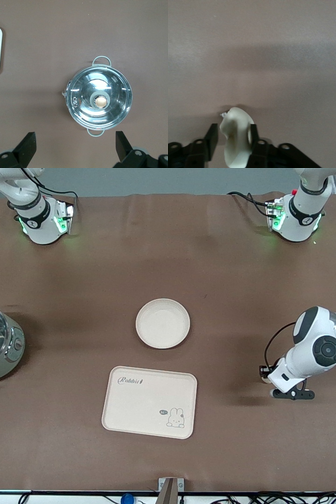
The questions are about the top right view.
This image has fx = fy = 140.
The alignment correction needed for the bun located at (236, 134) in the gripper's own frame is 0.2 in right and 0.4 in up.
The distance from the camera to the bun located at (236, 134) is 5.7 in.
